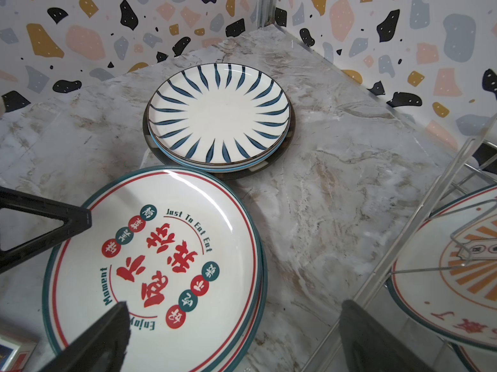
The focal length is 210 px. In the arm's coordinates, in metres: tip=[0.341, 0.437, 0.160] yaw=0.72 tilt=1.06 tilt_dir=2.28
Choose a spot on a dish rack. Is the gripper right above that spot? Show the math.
Dish rack: pixel (320, 362)
Where the gripper would land: (231, 327)
Error right in the picture ≈ 0.082 m
Error up in the picture ≈ -0.025 m
Picture right, in the arm's axes = (cos(yaw), sin(yaw)) = (cos(0.72), sin(0.72)) = (0.752, 0.659)
Picture up, in the arm's axes = (-sin(yaw), cos(yaw)) = (-0.659, 0.752)
Move = error right × picture right + error up × picture up = 0.082 × (0.752, 0.659) + (-0.025) × (-0.659, 0.752) = (0.078, 0.035) m
New position = tip + move = (0.341, 0.437) + (0.078, 0.035) = (0.419, 0.472) m
Distance to move = √(0.078² + 0.035²) = 0.085 m
Lined up (within 0.02 m)? 0.085 ≥ 0.02, so no
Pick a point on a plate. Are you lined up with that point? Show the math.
Plate: pixel (166, 253)
Where the gripper would land: (231, 327)
Error right in the picture ≈ -0.069 m
Error up in the picture ≈ 0.066 m
Picture right, in the arm's axes = (cos(yaw), sin(yaw)) = (cos(0.72), sin(0.72)) = (0.752, 0.659)
Picture up, in the arm's axes = (-sin(yaw), cos(yaw)) = (-0.659, 0.752)
Move = error right × picture right + error up × picture up = -0.069 × (0.752, 0.659) + 0.066 × (-0.659, 0.752) = (-0.095, 0.004) m
New position = tip + move = (0.341, 0.437) + (-0.095, 0.004) = (0.246, 0.441) m
Distance to move = √((-0.095)² + 0.004²) = 0.095 m
Lined up (within 0.02 m)? 0.095 ≥ 0.02, so no
